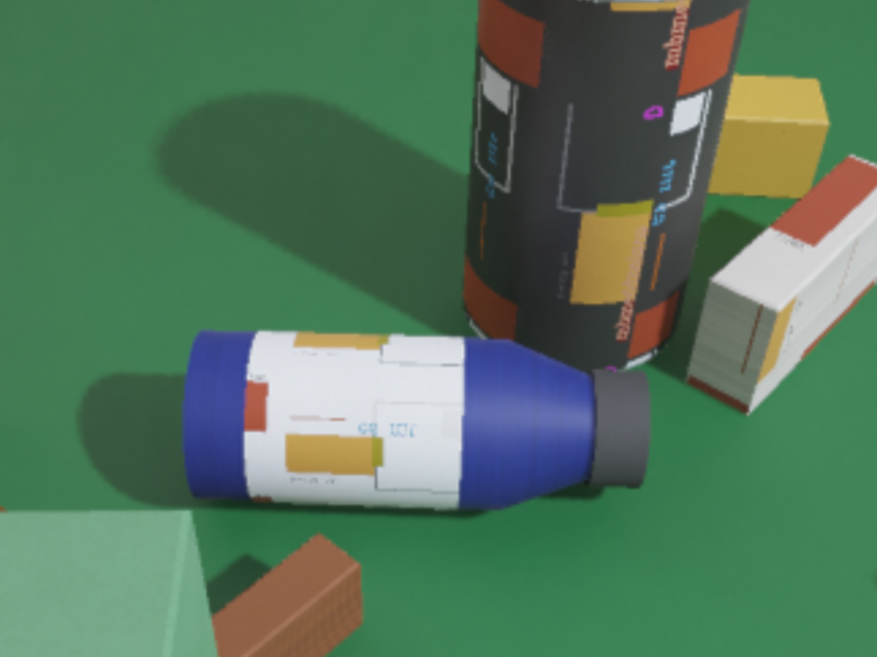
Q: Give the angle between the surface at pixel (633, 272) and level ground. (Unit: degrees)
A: 90
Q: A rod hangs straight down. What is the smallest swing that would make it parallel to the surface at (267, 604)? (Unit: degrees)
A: 90
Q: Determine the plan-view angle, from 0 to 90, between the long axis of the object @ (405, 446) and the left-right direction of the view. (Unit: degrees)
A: 1
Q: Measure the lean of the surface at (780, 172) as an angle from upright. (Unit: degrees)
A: 0
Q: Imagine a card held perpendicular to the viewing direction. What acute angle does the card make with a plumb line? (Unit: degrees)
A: 41
